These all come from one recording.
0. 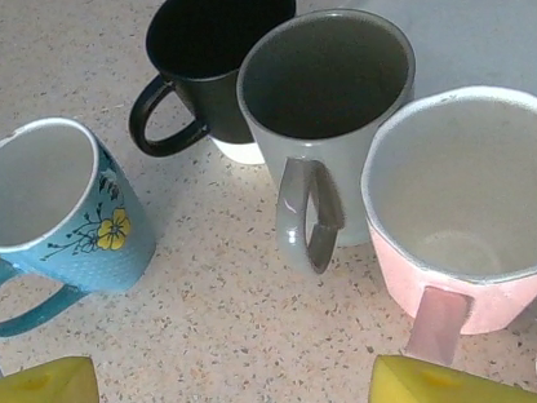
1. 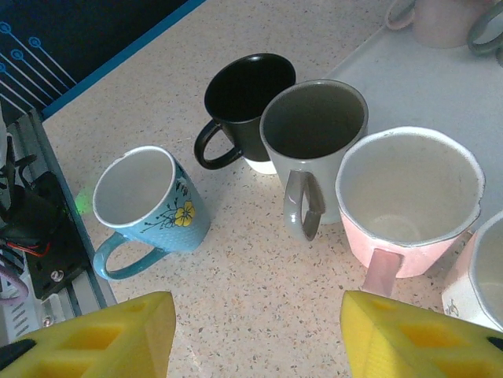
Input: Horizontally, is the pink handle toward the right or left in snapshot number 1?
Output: right
